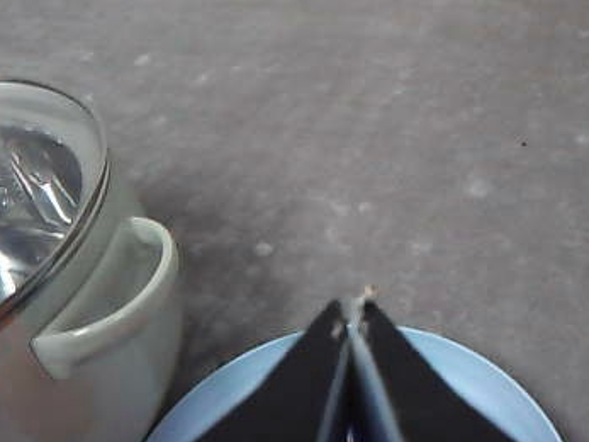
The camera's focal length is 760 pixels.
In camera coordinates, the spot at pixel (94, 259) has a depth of 32 cm.
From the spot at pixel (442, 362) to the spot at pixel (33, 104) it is 25 cm.
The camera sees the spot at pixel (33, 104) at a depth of 41 cm.
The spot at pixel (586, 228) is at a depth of 45 cm.
